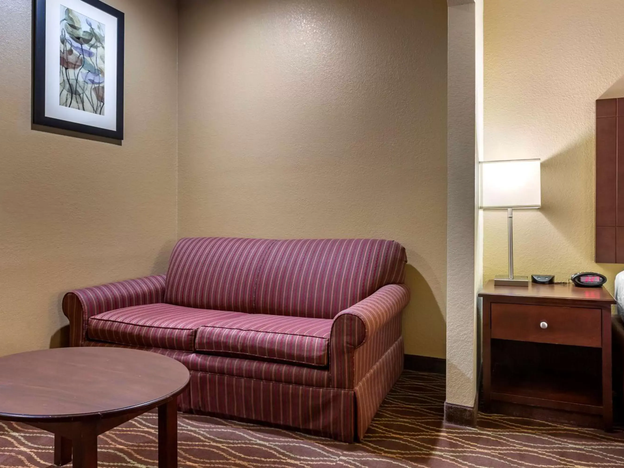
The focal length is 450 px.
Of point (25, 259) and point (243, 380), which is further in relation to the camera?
point (25, 259)

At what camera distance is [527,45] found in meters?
2.71

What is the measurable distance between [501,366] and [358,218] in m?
1.24

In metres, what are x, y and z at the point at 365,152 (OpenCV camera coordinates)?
(0.35, -0.53, 2.94)

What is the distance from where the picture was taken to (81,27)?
2.77m

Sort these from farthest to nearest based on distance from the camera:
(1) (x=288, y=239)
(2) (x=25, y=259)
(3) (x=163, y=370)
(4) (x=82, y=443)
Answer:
(1) (x=288, y=239) → (2) (x=25, y=259) → (3) (x=163, y=370) → (4) (x=82, y=443)

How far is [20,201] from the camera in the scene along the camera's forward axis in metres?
2.51

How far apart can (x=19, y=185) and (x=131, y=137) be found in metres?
0.84

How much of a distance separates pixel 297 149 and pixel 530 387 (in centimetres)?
201

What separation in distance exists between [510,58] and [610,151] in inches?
31.8

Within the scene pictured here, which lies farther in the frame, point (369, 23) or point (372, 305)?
point (369, 23)

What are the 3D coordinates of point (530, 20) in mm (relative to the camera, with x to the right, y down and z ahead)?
(1321, -1289, 2691)

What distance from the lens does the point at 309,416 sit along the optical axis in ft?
6.57

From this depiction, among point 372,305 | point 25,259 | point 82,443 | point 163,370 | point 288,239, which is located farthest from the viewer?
point 288,239

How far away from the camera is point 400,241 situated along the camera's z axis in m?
2.87

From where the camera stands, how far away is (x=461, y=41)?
2.08 m

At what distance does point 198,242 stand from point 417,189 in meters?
1.52

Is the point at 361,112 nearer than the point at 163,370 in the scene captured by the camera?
No

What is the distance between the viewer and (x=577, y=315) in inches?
81.4

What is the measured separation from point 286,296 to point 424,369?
101cm

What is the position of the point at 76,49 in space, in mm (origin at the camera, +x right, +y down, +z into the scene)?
(-1402, -1104, 2756)

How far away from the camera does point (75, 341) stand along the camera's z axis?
2.52m

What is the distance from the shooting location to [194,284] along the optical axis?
294 centimetres
